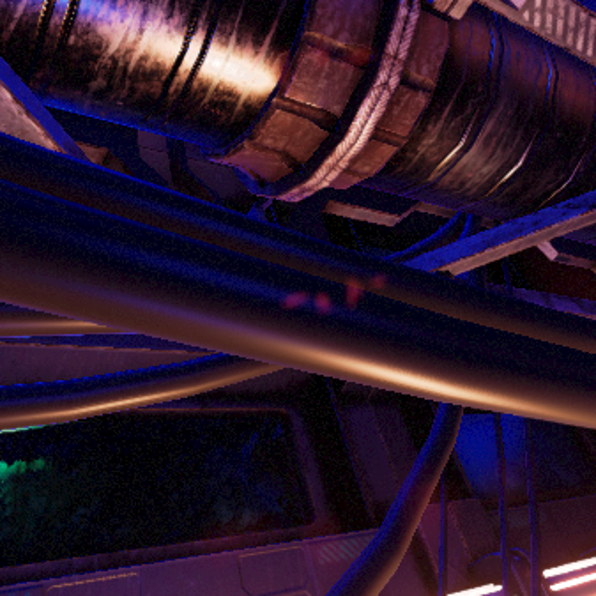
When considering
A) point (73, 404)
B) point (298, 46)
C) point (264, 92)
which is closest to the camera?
point (73, 404)

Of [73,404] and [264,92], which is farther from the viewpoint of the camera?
[264,92]

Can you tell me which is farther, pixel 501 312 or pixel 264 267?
pixel 501 312

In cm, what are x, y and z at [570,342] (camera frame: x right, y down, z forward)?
(95, 14, 198)

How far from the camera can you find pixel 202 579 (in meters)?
4.40

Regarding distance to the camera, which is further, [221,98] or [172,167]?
[172,167]

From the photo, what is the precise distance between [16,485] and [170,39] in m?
4.04

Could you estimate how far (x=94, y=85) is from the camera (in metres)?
2.19

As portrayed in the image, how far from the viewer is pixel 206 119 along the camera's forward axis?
8.07 feet

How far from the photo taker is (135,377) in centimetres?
190

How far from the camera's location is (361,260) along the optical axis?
1619 millimetres

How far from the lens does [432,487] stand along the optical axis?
2.62 meters

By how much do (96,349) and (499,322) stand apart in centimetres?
401

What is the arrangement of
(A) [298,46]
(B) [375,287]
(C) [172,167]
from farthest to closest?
(C) [172,167] > (A) [298,46] > (B) [375,287]

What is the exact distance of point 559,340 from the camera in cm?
196

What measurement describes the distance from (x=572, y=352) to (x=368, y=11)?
1652 mm

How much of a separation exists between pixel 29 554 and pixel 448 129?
13.9 ft

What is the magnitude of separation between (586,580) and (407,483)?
3811 mm

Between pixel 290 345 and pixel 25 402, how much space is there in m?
1.02

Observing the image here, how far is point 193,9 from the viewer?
6.67 ft

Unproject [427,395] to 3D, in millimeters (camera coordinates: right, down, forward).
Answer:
(266, 186, 1200)

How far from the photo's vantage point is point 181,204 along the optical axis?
1.40 m

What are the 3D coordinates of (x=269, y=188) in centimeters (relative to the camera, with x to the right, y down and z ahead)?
(-15, -61, 298)
